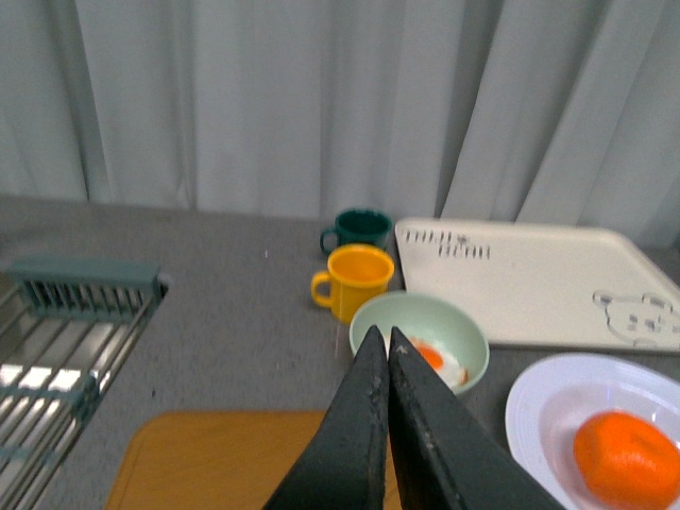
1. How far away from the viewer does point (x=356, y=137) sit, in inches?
24.7 inches
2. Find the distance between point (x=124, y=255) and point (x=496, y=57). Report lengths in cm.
55.8 centimeters
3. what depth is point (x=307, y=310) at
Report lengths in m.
0.500 meters
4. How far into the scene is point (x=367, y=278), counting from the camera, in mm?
514 millimeters
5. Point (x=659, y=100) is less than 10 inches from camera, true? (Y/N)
N
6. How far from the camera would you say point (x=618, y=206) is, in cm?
66.8 centimeters
